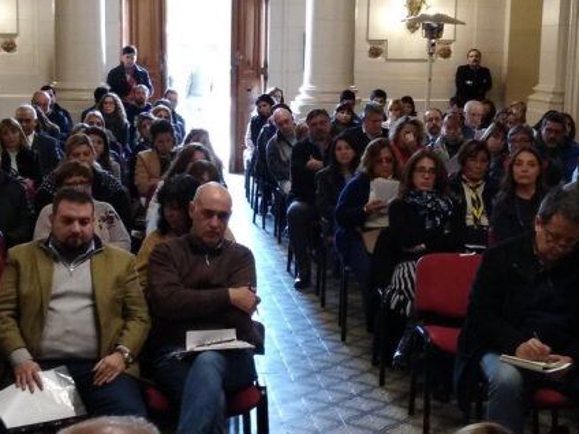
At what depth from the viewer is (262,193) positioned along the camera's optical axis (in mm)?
11550

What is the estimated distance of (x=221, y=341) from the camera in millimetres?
4815

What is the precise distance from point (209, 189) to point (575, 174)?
2974mm

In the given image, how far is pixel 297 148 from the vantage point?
31.8 feet

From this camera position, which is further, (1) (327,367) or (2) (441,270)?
(1) (327,367)

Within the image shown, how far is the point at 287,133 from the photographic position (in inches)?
426

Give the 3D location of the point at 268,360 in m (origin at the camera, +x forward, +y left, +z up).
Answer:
(6.98, 0.13, -0.90)

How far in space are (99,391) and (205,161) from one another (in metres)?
2.48

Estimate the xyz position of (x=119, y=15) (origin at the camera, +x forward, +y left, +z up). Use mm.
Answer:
(15868, 2421, 2869)

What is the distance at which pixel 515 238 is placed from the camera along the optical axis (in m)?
4.93

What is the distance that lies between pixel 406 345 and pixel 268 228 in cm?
588

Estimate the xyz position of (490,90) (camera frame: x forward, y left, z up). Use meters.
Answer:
(15.70, -2.80, 1.76)

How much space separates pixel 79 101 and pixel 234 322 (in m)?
9.27

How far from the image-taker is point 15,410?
426cm

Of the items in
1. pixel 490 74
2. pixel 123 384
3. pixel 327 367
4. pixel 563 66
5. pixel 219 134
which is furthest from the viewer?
pixel 219 134

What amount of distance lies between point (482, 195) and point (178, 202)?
8.24 ft

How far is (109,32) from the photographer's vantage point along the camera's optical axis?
15881mm

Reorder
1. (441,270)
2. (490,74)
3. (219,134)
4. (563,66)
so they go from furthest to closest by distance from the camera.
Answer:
(219,134)
(490,74)
(563,66)
(441,270)

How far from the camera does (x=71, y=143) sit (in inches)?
297

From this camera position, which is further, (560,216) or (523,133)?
(523,133)

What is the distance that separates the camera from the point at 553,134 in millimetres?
8943

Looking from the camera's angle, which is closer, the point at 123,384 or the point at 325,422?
the point at 123,384

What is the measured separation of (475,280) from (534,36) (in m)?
11.4
